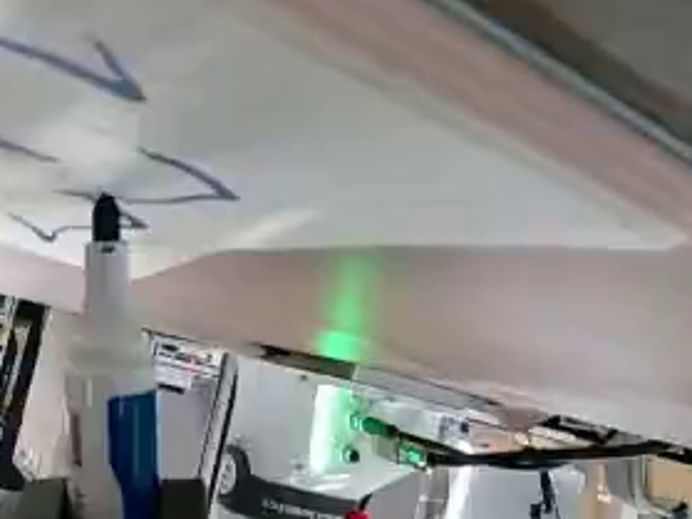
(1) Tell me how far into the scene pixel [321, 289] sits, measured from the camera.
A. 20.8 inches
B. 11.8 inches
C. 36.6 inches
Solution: B. 11.8 inches
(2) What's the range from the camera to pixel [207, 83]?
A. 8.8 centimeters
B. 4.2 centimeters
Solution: A. 8.8 centimeters
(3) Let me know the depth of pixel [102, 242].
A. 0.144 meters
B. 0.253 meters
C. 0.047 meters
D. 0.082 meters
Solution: A. 0.144 meters
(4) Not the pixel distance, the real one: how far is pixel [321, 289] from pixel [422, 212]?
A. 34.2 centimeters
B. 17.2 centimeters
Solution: B. 17.2 centimeters
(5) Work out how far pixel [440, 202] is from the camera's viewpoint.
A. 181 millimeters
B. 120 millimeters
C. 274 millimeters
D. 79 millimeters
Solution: B. 120 millimeters
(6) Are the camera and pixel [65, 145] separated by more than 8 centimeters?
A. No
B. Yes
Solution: B. Yes
